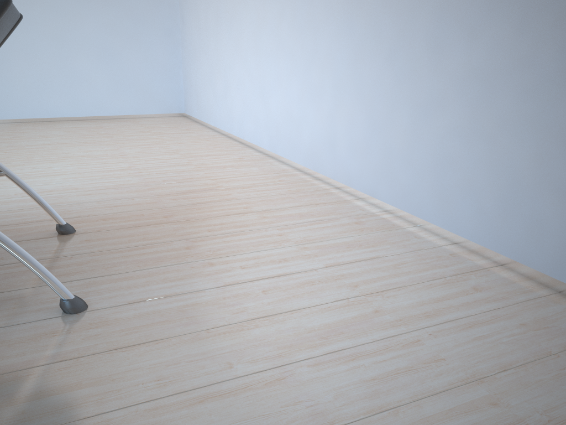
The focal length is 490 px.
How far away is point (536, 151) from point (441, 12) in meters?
0.74

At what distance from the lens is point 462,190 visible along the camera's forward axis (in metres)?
2.07

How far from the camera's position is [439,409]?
1131mm

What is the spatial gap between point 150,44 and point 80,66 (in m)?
0.86

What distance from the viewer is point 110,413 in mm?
1103

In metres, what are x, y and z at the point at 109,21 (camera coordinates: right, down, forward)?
(-2.01, -2.22, 5.69)

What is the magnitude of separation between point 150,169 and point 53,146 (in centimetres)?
133

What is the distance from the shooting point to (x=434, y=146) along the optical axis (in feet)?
7.17

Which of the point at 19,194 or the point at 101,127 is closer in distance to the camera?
the point at 19,194

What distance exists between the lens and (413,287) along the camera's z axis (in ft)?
5.66

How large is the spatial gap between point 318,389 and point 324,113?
214 cm

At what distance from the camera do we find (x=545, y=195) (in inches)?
67.3

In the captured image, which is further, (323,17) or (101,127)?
(101,127)

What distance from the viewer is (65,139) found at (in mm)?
4567

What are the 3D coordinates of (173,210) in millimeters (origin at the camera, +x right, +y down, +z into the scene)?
(-566, -13, 2543)

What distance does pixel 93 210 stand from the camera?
2526 mm

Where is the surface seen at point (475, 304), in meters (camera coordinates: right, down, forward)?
(0.63, 0.30, 1.61)

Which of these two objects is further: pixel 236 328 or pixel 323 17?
pixel 323 17

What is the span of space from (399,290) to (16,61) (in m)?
5.37

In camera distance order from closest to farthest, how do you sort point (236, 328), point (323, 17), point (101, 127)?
point (236, 328) → point (323, 17) → point (101, 127)

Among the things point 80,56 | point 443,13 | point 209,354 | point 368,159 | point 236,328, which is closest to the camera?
point 209,354

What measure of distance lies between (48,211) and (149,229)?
0.43 m

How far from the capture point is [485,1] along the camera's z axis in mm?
1848
